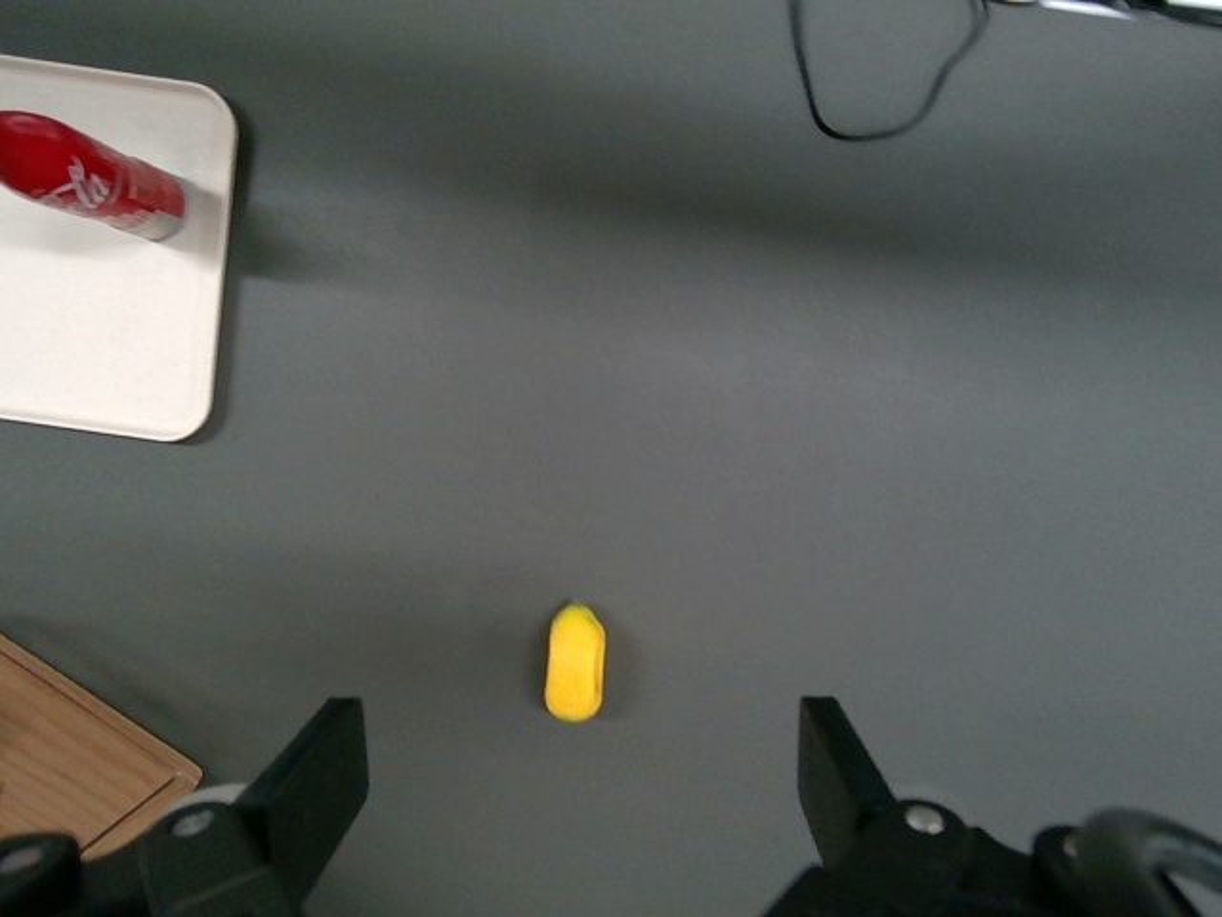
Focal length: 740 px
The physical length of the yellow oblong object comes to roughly 8 cm.
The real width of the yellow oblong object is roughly 4 cm.
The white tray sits 56 cm from the camera.
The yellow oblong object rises 5 cm from the table.
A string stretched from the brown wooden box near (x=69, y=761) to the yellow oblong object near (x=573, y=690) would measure 36 cm.
